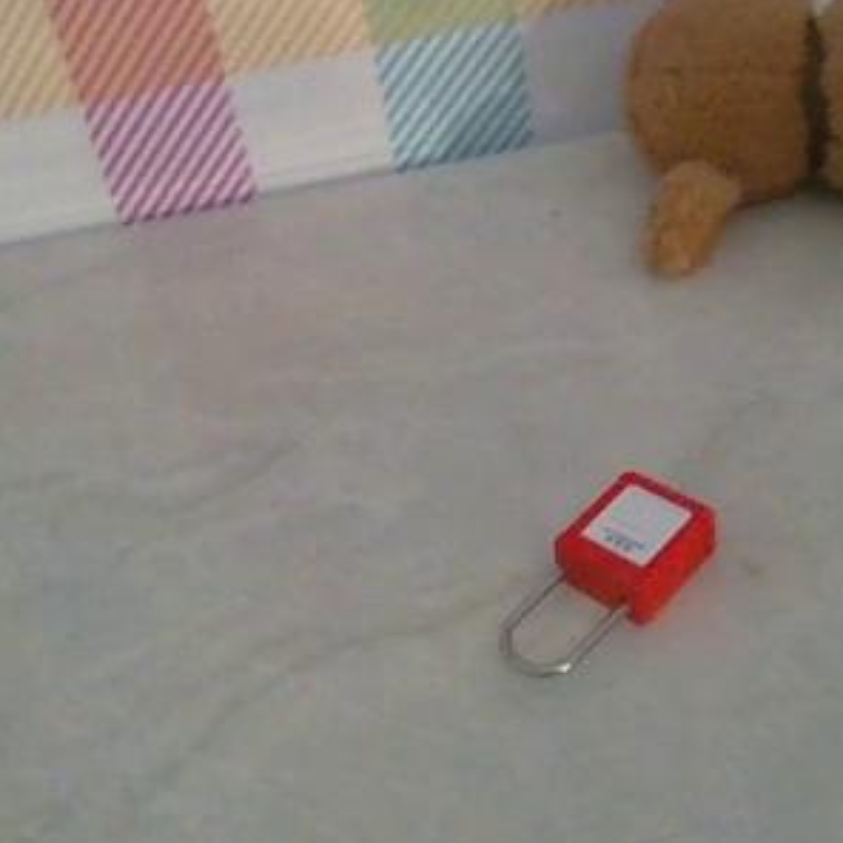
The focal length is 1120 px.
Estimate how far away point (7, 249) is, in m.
0.69
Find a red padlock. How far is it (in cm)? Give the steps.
Location: (645, 536)
Edge pixels: (516, 667), (687, 495)
Apparent size = √((687 - 516)² + (667 - 495)²) = 243 px
Physical size ≈ 8.5 cm
Depth = focal length × physical size / apparent size = 1120 × 8.5 / 243 = 39.2 cm
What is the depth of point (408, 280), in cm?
58.6
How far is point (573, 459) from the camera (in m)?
0.45
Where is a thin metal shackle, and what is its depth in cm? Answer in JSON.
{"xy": [505, 639], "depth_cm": 37.6}
